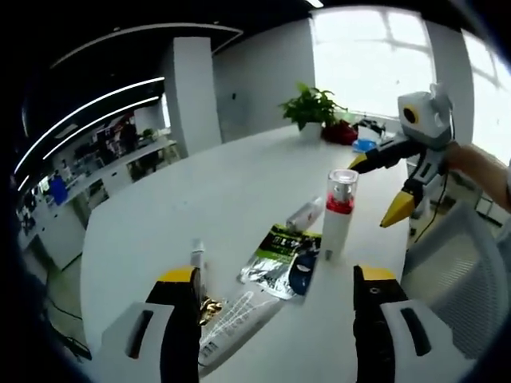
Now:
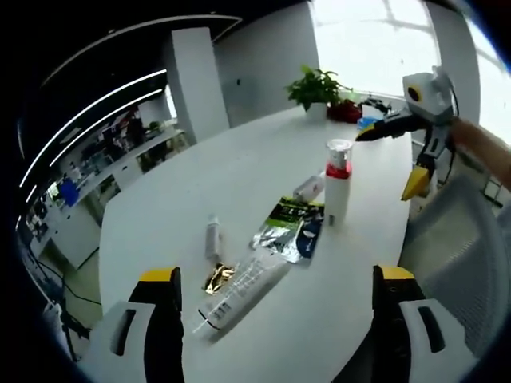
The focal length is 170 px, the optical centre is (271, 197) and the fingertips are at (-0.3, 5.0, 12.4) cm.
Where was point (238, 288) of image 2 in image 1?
[225, 326]
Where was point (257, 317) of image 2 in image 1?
[246, 355]
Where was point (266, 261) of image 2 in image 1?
[255, 298]
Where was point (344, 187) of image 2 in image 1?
[345, 222]
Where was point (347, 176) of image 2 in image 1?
[350, 211]
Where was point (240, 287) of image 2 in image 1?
[228, 326]
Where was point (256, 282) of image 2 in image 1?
[245, 321]
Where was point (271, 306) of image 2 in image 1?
[261, 345]
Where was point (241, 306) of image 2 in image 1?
[229, 345]
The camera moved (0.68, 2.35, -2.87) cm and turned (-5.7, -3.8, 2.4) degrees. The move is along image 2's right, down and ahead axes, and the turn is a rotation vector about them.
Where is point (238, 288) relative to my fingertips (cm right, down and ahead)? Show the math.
Match in image 1: (225, 326)
Lens distortion: too large to triangulate
Depth ≈ 21.8 cm
Right of the camera ≈ -4.8 cm
Down from the camera ≈ 13.2 cm
From the fingertips = (right, down, depth) - fingertips = (-4.8, 13.2, 21.8) - (-0.3, 5.0, 12.4) = (-4.5, 8.2, 9.4) cm
Between the fingers? no
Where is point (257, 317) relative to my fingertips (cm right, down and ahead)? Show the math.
Match in image 1: (246, 355)
Lens distortion: too large to triangulate
Depth ≈ 20.0 cm
Right of the camera ≈ -2.0 cm
Down from the camera ≈ 17.4 cm
From the fingertips = (right, down, depth) - fingertips = (-2.0, 17.4, 20.0) - (-0.3, 5.0, 12.4) = (-1.7, 12.4, 7.6) cm
Between the fingers? no
